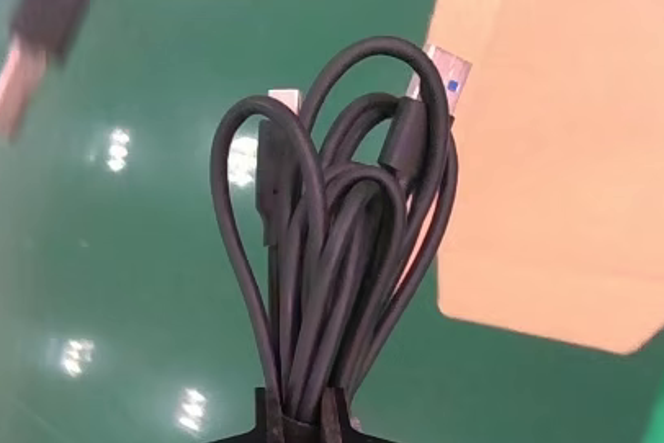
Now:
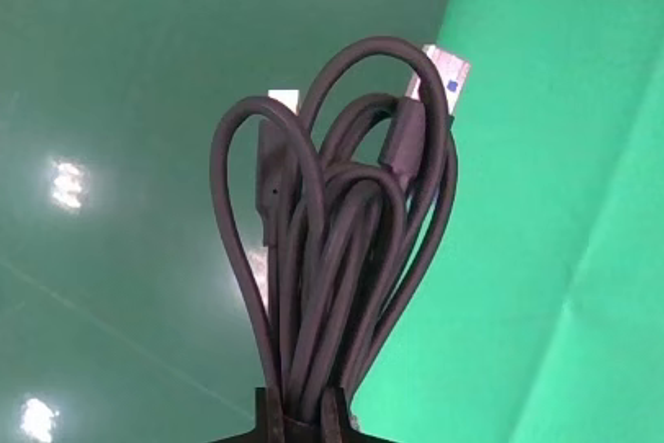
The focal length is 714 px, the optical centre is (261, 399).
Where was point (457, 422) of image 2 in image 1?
out of view
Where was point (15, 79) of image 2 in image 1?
[195, 365]
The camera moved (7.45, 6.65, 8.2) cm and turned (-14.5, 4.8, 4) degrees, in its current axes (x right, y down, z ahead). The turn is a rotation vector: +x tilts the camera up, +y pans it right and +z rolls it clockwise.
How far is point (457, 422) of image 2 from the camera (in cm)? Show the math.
In image 1: out of view, so can't triangulate
Depth ≈ 42.3 cm
